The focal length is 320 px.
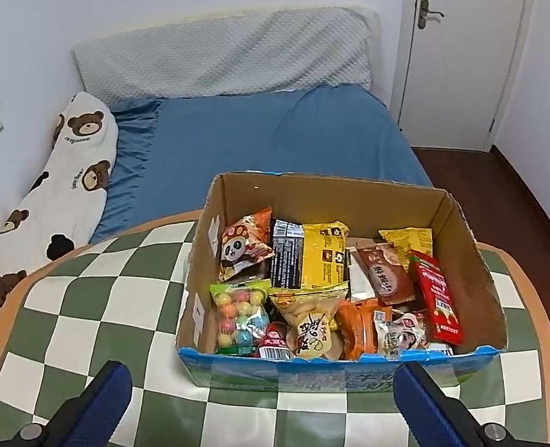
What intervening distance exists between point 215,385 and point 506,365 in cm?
39.2

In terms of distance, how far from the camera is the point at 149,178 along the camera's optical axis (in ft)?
3.689

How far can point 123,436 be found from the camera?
27.4cm

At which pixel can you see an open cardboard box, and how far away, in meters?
(472, 275), 0.350 meters

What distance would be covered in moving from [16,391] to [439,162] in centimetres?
222.6

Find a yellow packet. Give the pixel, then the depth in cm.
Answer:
(325,253), 41.1 cm

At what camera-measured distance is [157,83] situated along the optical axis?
1.475m

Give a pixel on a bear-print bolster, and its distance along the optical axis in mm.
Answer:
(58, 207), 940 mm

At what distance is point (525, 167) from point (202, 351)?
2290mm

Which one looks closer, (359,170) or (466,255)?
(466,255)

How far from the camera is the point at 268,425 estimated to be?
0.299 meters

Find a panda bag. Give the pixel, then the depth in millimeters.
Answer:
(245,249), 398 millimeters

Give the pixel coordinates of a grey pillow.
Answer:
[228, 53]

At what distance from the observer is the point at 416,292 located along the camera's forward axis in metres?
0.391

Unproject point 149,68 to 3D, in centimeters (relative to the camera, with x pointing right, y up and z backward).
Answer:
(-61.7, 80.3, -141.7)

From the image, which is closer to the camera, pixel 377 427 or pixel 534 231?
pixel 377 427

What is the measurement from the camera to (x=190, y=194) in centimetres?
105.5

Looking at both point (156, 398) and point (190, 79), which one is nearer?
point (156, 398)

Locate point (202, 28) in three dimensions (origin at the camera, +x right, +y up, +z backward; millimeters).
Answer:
(-332, 956, -1329)

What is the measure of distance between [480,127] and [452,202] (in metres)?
2.019

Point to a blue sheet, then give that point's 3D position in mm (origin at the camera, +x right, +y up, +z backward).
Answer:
[285, 128], at (45, 391, -1285)

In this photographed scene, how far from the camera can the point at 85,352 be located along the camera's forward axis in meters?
0.331

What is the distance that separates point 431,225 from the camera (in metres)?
0.459
